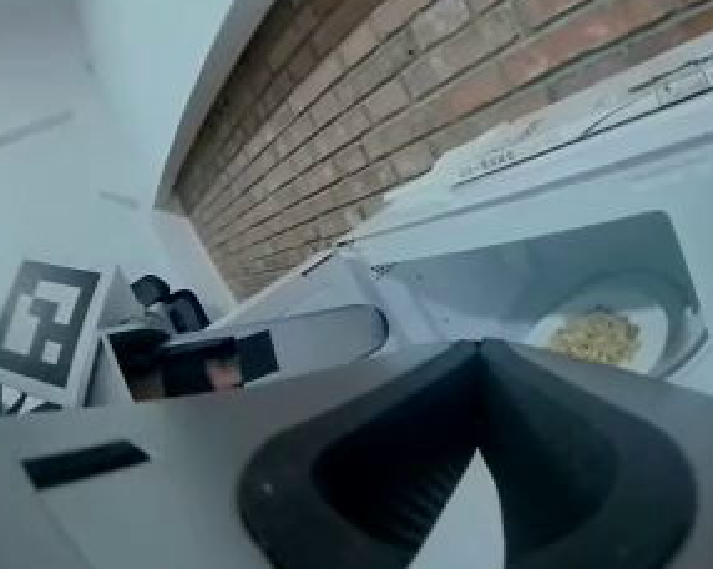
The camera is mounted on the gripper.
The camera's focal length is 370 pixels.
camera-to-plate distance: 0.336 meters
sensor-to-pixel 619,3 distance: 0.260 meters
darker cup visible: false
Euclidean distance pixel 342,180 to pixel 397,243: 0.573 meters
